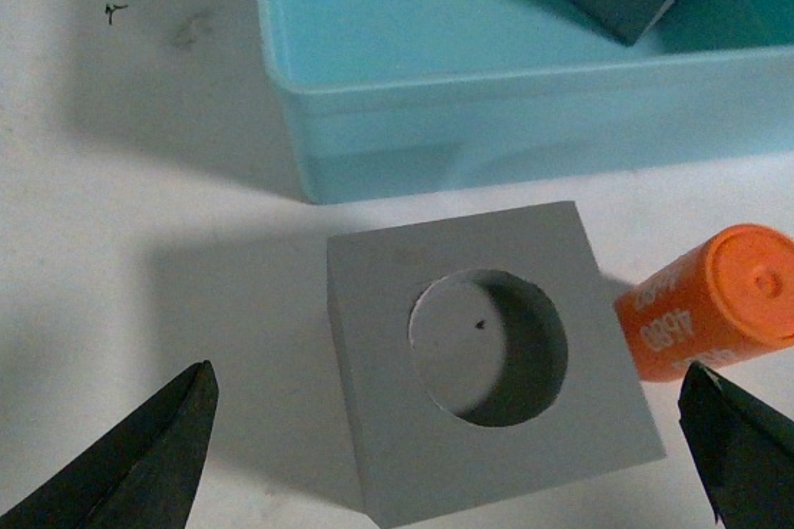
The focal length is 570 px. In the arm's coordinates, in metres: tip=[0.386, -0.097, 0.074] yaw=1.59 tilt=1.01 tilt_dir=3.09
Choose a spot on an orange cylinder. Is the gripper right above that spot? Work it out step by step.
Orange cylinder: at (744, 297)
Going straight down, the gripper lands at: (382, 434)
Error right in the image ≈ 0.124 m
Error up in the image ≈ 0.048 m
Image right, in the arm's axes = (cos(yaw), sin(yaw)) = (cos(1.59), sin(1.59)) = (-0.019, 1.000)
Image up, in the arm's axes = (-sin(yaw), cos(yaw)) = (-1.000, -0.019)
Move = error right × image right + error up × image up = 0.124 × (-0.019, 1.000) + 0.048 × (-1.000, -0.019) = (-0.050, 0.123) m
Goal = tip + move = (0.386, -0.097) + (-0.050, 0.123) = (0.336, 0.026) m
Distance to move = √((-0.050)² + 0.123²) = 0.133 m
Lined up (within 0.02 m)? 0.133 ≥ 0.02, so no
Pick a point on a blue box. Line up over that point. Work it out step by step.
Blue box: at (403, 20)
Going straight down, the gripper lands at: (382, 434)
Error right in the image ≈ 0.017 m
Error up in the image ≈ 0.240 m
Image right, in the arm's axes = (cos(yaw), sin(yaw)) = (cos(1.59), sin(1.59)) = (-0.019, 1.000)
Image up, in the arm's axes = (-sin(yaw), cos(yaw)) = (-1.000, -0.019)
Move = error right × image right + error up × image up = 0.017 × (-0.019, 1.000) + 0.240 × (-1.000, -0.019) = (-0.240, 0.012) m
Goal = tip + move = (0.386, -0.097) + (-0.240, 0.012) = (0.146, -0.085) m
Distance to move = √((-0.240)² + 0.012²) = 0.240 m
Lined up before moving (within 0.02 m)? 0.240 ≥ 0.02, so no
